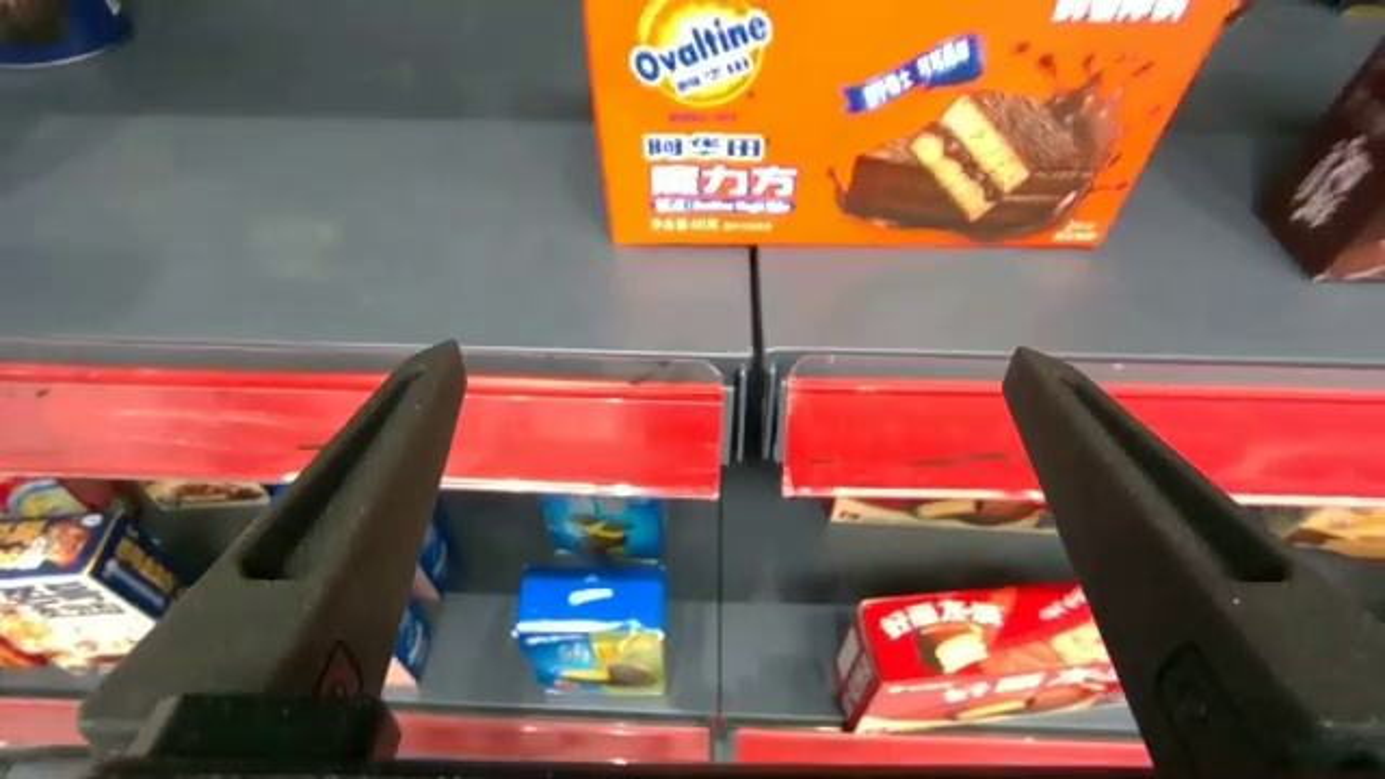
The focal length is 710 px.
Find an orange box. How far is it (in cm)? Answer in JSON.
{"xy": [912, 122], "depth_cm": 23.8}
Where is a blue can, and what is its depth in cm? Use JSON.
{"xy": [66, 42], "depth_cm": 36.1}
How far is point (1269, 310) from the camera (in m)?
0.256
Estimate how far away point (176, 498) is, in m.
0.641
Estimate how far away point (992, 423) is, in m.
0.243
